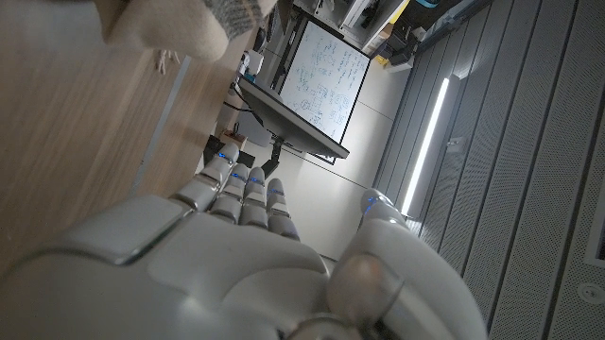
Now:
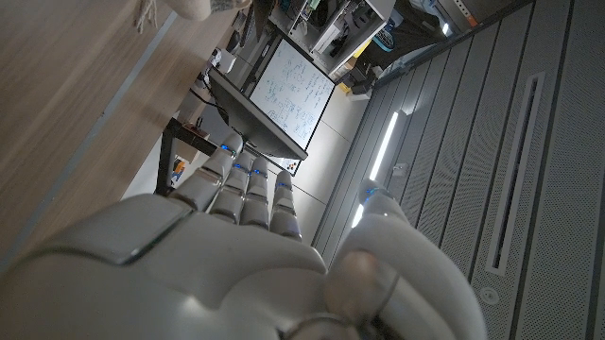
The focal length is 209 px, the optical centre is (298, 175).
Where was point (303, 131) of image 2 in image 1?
[339, 116]
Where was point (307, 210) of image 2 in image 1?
[350, 194]
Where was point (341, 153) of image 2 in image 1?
[383, 133]
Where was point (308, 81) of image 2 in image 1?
[340, 61]
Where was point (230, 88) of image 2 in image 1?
[259, 93]
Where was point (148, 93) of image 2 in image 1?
[183, 123]
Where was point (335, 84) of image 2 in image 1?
[370, 58]
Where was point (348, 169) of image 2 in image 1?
[392, 150]
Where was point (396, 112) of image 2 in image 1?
[447, 78]
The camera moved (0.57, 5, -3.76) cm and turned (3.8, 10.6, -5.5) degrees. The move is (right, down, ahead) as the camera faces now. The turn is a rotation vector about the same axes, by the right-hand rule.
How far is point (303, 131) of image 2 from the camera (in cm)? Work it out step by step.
Match in image 1: (339, 116)
Lens distortion: small
Without the rotation = (339, 116) rotated by (-3.8, -10.6, 5.5) degrees = (304, 134)
Shift in y = 134 - 131 = 3 px, too small to triangulate
Estimated depth: about 236.2 cm
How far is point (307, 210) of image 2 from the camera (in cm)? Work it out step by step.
Match in image 1: (350, 194)
Lens distortion: small
Without the rotation = (350, 194) rotated by (-3.8, -10.6, 5.5) degrees = (308, 210)
Shift in x = 308 - 307 = 1 px, too small to triangulate
Estimated depth: about 254.2 cm
